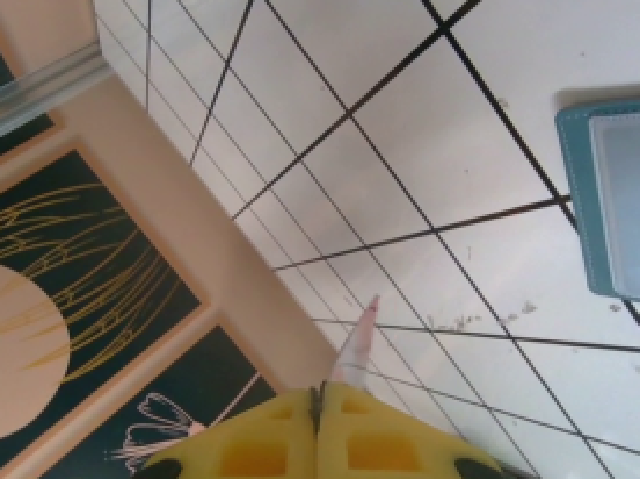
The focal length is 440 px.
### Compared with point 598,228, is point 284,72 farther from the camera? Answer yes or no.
Yes.

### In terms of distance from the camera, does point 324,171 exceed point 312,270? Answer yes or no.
No.

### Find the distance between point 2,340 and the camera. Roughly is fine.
59 cm.

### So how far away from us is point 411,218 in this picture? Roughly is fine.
32 cm.

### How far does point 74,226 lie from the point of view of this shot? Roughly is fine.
64 cm.

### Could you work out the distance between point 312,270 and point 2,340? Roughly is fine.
45 cm.

